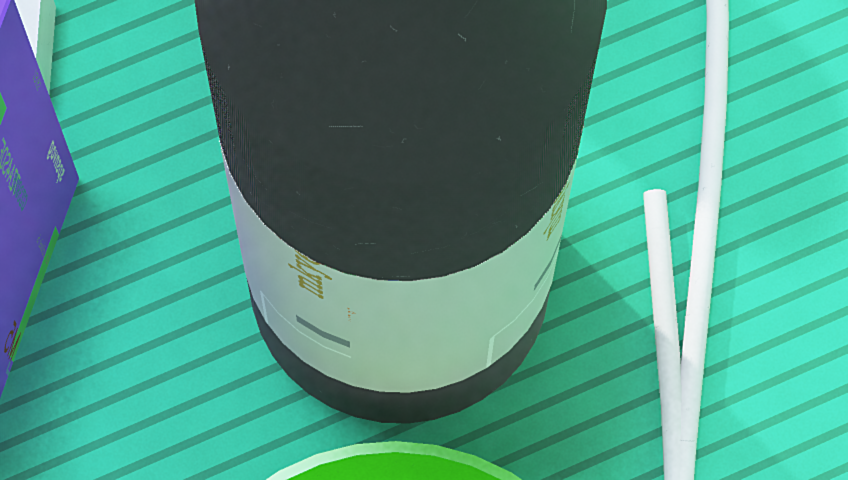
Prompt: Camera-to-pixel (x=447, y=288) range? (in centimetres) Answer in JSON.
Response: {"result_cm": 66.6}

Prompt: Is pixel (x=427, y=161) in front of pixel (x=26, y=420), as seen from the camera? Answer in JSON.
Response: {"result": true}

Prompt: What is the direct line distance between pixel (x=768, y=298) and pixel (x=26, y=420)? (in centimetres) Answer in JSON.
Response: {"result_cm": 21.8}

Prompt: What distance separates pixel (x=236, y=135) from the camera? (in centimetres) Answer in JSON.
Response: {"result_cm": 61.0}

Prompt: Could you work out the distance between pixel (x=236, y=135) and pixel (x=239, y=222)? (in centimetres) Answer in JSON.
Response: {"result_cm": 9.2}

